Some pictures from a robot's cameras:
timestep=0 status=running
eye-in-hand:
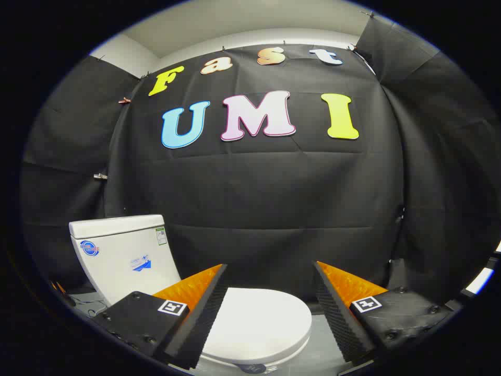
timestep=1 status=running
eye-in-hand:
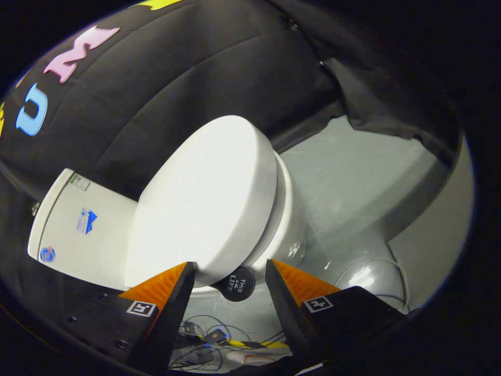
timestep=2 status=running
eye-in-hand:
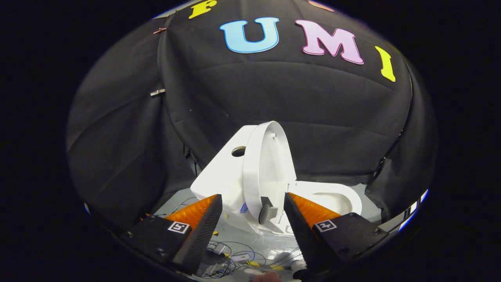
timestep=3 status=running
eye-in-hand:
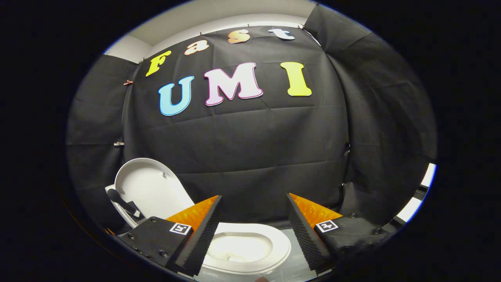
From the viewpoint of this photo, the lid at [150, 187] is 354 mm away.
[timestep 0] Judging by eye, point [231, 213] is 772 mm from the camera.
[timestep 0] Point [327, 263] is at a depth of 678 mm.
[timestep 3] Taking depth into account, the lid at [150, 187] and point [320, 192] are 980 mm apart.
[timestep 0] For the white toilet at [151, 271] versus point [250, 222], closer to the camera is the white toilet at [151, 271].
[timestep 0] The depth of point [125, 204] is 899 mm.
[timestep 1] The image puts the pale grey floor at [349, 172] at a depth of 589 mm.
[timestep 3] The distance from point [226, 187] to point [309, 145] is 592 mm.
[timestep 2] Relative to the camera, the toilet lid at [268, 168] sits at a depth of 413 mm.
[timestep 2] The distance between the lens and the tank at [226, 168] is 312 mm.
